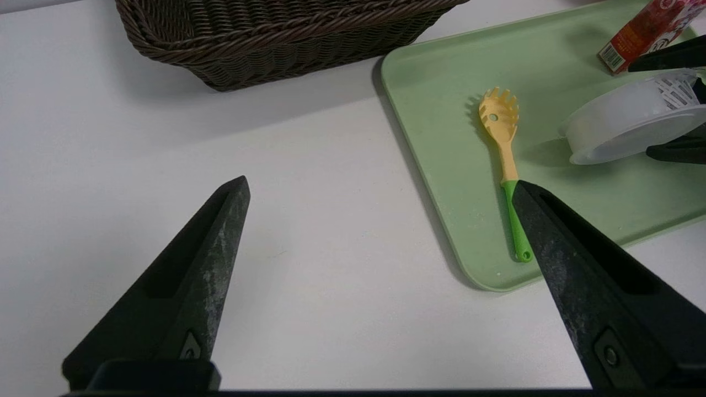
I want to know how far the white table at pixel (309, 220) is from the camera.
[A] 32.6 cm
[B] 50.9 cm
[C] 79.2 cm

[A] 32.6 cm

Using depth, how far is the spot at pixel (663, 269) from the spot at pixel (566, 343)?
[A] 12.6 cm
[B] 26.8 cm

[A] 12.6 cm

At what distance from the camera does the spot at pixel (68, 52) appear?
[A] 21.6 cm
[B] 37.0 cm

[B] 37.0 cm

More than 71 cm between the camera and the spot at pixel (445, 189)?
[A] Yes
[B] No

[B] No

I'm trying to tell which is farther from the camera, the spot at pixel (567, 79) or the spot at pixel (327, 305).
[A] the spot at pixel (327, 305)
[B] the spot at pixel (567, 79)

[B] the spot at pixel (567, 79)

Checking: how far is the spot at pixel (376, 58) from my camera right now?
[A] 59.1 cm
[B] 39.1 cm

[B] 39.1 cm

how far away is the spot at pixel (566, 343) from the camera in this shot
[A] 18.6 cm
[B] 30.4 cm
[C] 11.4 cm

[B] 30.4 cm

